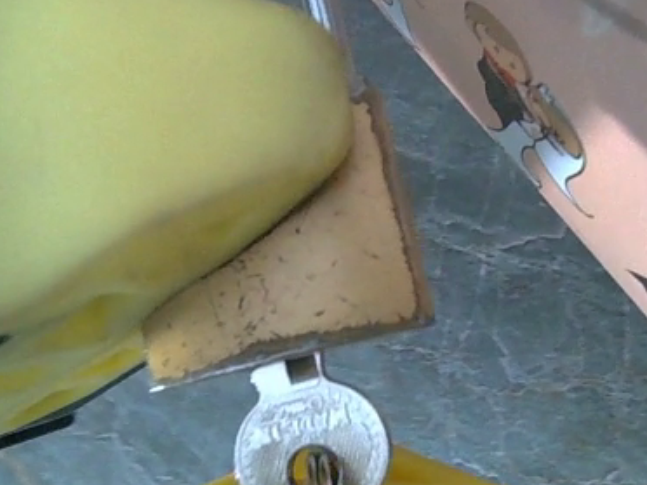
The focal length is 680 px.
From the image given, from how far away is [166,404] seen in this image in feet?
0.729

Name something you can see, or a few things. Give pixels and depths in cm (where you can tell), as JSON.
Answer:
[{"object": "pink tin", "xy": [630, 66]}, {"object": "key", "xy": [312, 445], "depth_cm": 7.1}, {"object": "padlock", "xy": [300, 268], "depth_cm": 6.6}]

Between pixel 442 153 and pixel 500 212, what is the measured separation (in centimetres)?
2.4

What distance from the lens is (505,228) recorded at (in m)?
0.173

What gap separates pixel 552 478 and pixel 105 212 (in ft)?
0.454

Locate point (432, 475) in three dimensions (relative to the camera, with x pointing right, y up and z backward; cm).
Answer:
(1.3, -2.7, -8.0)

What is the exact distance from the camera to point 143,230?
0.183 ft

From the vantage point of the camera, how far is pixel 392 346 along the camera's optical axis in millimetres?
185

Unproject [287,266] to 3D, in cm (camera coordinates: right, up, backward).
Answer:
(-0.3, -0.2, -6.7)

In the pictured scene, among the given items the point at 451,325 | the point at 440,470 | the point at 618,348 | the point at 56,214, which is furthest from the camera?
the point at 451,325

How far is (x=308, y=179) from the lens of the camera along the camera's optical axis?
6.1 cm

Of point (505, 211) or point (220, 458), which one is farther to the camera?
point (220, 458)

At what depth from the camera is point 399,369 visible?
182 mm

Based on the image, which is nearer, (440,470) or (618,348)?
(440,470)

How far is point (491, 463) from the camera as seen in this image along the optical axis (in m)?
0.166

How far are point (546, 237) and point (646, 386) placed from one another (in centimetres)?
4.1

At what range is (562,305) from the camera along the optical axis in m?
0.163

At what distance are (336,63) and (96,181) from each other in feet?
0.079
